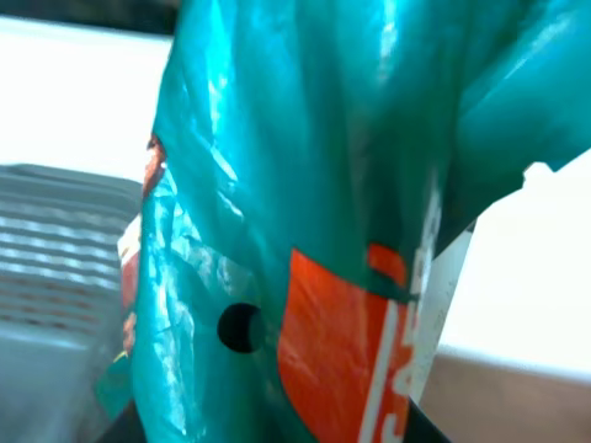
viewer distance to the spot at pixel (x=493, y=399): 56 cm.
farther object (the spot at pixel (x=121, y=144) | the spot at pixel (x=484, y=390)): The spot at pixel (x=484, y=390).
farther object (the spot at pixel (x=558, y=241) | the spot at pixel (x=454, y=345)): The spot at pixel (x=454, y=345).
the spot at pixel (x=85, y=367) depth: 49 cm.
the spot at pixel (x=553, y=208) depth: 45 cm.
